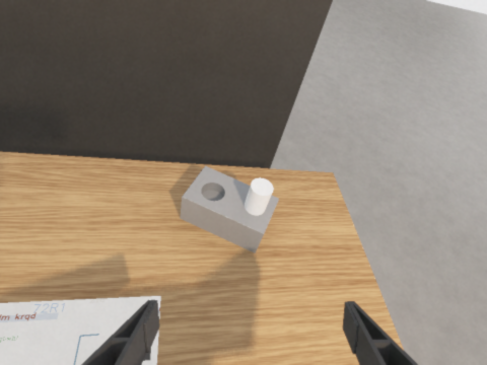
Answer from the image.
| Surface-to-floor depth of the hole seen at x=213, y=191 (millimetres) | 11 millimeters |
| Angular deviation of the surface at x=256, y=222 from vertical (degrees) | 90° |
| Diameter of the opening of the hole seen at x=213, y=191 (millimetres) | 22 millimeters |
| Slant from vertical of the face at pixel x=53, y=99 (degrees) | 0° |
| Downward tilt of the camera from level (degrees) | 47° |
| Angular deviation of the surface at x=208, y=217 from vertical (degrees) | 0° |
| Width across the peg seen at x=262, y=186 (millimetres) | 19 millimeters |
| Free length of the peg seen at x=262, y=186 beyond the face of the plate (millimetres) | 28 millimeters |
